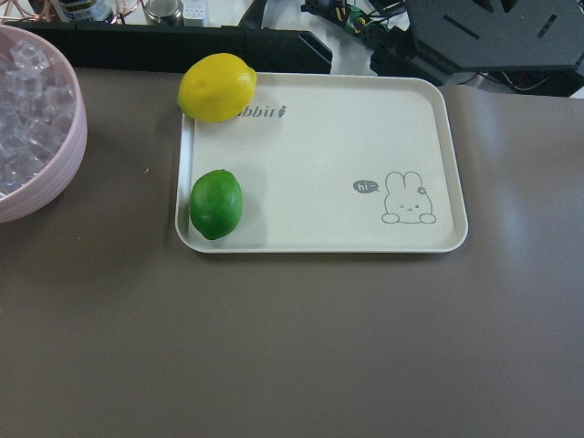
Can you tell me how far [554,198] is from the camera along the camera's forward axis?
19.15 inches

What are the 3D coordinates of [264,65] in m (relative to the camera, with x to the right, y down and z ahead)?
(-0.034, -0.189, 0.514)

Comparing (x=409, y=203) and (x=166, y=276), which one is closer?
(x=166, y=276)

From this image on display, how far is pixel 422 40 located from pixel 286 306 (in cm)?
36.9

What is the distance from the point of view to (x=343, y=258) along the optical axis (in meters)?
0.439

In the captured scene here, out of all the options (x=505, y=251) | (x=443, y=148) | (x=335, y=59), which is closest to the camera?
(x=505, y=251)

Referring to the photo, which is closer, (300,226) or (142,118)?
(300,226)

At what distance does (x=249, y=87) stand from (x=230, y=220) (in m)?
0.154

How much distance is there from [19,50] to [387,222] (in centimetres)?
40.1

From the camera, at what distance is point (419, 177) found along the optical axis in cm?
48.2

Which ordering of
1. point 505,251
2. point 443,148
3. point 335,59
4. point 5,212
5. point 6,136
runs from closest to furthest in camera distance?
point 5,212 → point 6,136 → point 505,251 → point 443,148 → point 335,59

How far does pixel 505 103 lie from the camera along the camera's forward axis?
52.9cm

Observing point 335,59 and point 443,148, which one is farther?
point 335,59

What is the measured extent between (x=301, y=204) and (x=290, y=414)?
0.676ft

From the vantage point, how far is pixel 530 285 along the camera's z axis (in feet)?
1.462

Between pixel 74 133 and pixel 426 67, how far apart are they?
412mm

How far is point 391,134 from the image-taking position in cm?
49.9

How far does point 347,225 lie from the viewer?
45.2cm

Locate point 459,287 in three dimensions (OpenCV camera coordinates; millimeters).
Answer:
(172, 69, 438)

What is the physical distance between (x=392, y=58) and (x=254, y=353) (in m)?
0.413

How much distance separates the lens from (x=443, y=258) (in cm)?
44.9

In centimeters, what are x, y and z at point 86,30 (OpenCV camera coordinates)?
(-22.5, -20.9, 46.2)

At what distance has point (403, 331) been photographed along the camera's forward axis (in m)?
0.417
